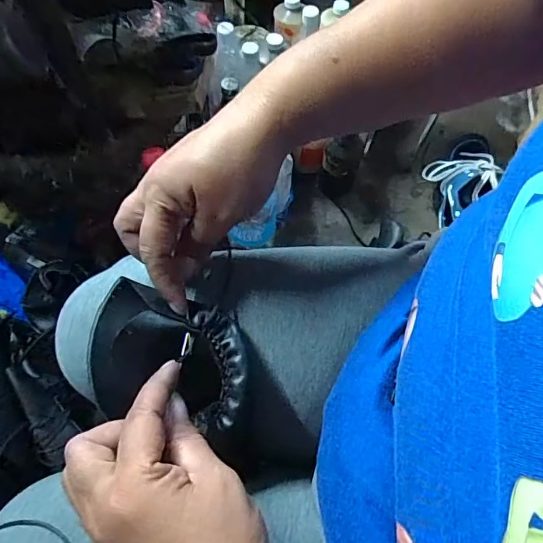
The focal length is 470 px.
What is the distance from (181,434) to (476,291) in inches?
6.49

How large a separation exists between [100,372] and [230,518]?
152 millimetres

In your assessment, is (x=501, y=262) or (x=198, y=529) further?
(x=198, y=529)

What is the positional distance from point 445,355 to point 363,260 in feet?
0.523

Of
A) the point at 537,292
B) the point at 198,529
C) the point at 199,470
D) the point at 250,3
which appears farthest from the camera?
the point at 250,3

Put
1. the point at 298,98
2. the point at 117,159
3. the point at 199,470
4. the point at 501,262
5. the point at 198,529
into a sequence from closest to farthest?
the point at 501,262 < the point at 198,529 < the point at 199,470 < the point at 298,98 < the point at 117,159

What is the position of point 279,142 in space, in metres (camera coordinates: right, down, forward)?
(0.005, -0.074, 0.269)

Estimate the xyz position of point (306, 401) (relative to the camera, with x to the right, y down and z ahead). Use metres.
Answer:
(0.023, 0.087, 0.311)

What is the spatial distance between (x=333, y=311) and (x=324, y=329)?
0.54 inches

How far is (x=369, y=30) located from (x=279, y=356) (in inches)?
7.88

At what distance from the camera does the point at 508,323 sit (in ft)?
0.500

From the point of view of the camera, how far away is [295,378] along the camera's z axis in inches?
12.18

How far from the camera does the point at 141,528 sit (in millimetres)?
204

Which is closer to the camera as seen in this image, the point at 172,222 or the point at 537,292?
the point at 537,292

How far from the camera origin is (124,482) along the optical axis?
21.2 centimetres

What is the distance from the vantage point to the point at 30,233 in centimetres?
76.4

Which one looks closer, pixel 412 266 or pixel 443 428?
pixel 443 428

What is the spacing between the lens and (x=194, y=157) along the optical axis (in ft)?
0.854

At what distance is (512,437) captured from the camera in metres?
0.143

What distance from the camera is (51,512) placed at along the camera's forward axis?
0.279 meters

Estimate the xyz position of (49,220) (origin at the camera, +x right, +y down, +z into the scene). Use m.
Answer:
(-0.366, -0.084, 0.767)

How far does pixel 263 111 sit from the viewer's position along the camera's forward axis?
25.7 cm
